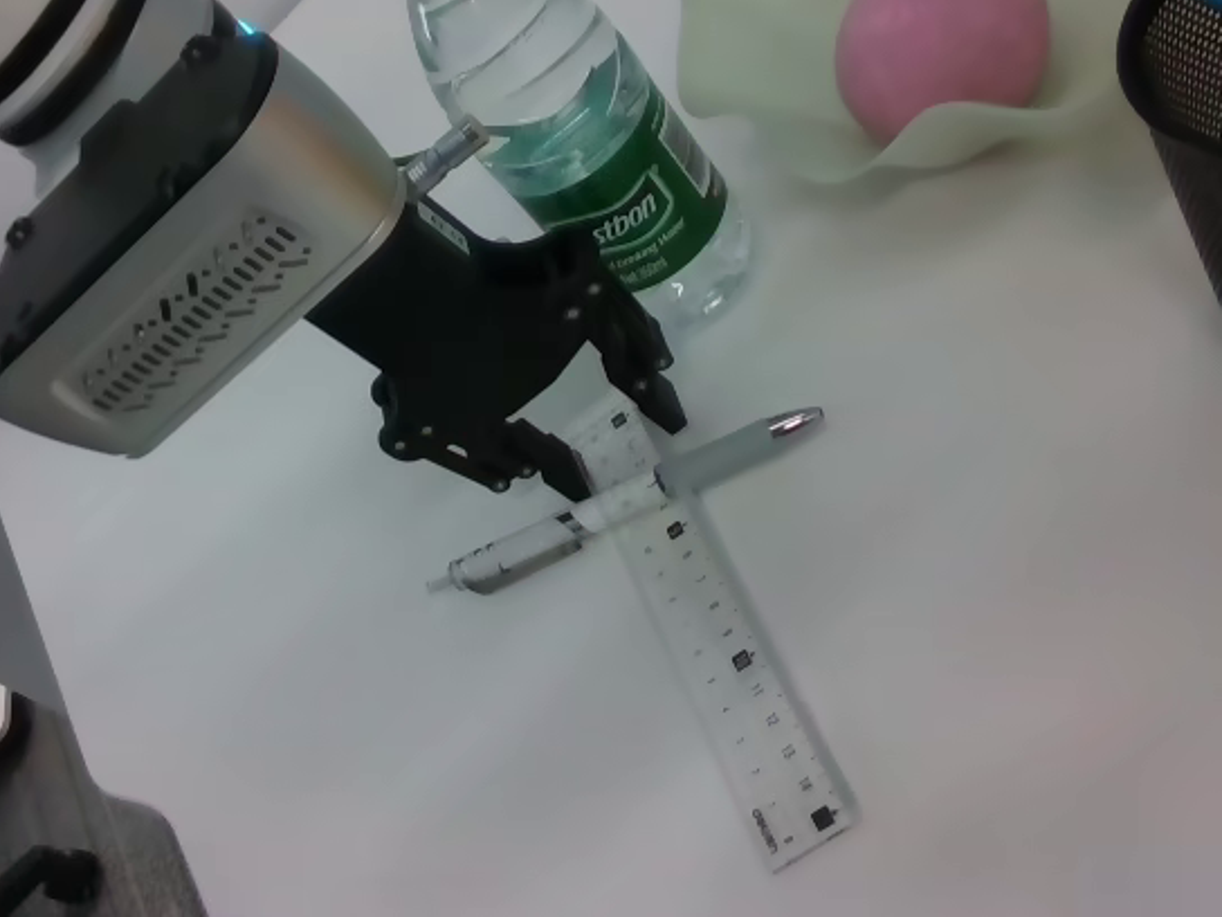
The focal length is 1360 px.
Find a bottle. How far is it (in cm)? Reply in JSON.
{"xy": [520, 52], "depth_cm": 40.7}
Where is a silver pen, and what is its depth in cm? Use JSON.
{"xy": [486, 569], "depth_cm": 45.7}
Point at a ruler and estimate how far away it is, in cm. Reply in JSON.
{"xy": [780, 772], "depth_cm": 36.2}
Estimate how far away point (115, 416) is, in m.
0.305
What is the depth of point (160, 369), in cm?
29.7
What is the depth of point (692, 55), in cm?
47.2
